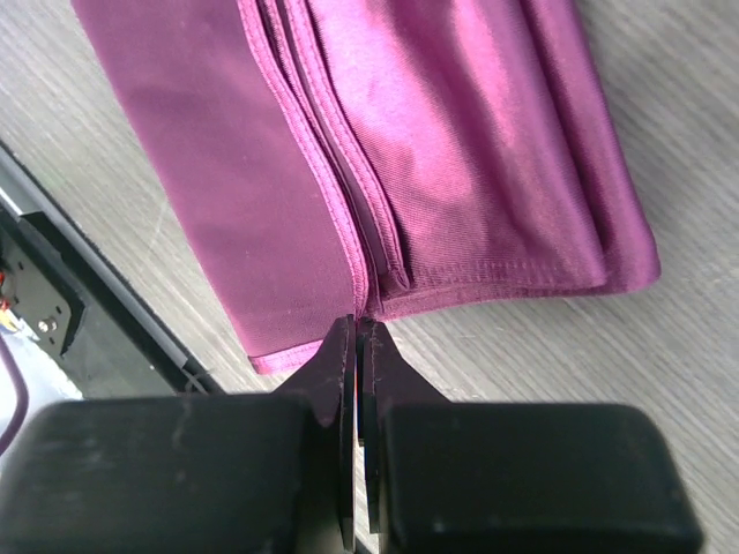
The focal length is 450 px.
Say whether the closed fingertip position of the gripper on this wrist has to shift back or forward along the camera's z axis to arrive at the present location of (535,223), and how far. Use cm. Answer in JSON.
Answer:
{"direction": "back", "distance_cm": 2.4}

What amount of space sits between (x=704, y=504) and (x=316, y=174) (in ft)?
0.537

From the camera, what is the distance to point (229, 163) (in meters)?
0.178

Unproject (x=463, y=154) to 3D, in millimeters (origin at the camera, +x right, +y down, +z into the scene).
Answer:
(27, -35, 130)

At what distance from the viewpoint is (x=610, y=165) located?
114 mm

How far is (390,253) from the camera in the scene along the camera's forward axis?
0.153 metres

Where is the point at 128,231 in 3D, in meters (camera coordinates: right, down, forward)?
(-0.128, -0.024, 0.238)

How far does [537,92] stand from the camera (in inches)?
4.46

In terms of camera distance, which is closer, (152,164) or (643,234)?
(643,234)

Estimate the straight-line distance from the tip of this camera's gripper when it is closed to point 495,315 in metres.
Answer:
0.045

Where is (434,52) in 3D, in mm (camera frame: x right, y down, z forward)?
(18, -62, 124)

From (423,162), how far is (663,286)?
2.98 inches

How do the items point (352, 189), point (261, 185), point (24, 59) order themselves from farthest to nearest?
point (24, 59)
point (261, 185)
point (352, 189)

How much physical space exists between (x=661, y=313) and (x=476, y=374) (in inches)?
2.47

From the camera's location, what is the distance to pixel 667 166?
112mm

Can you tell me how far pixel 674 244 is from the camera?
117mm

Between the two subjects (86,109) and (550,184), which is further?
(86,109)

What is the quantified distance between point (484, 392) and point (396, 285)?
0.051m

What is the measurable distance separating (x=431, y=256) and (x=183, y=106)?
117 mm

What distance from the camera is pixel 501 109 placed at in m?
0.118

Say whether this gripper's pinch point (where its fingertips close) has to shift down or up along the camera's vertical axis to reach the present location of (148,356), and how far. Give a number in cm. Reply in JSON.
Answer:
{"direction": "down", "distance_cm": 3.1}

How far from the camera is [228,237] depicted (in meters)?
0.192

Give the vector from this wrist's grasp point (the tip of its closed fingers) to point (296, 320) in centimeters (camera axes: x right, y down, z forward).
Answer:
(-2.8, 0.0, 3.9)

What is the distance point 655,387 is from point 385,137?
4.38 inches

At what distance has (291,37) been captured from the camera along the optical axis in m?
0.144

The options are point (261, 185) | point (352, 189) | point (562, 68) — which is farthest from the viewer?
point (261, 185)
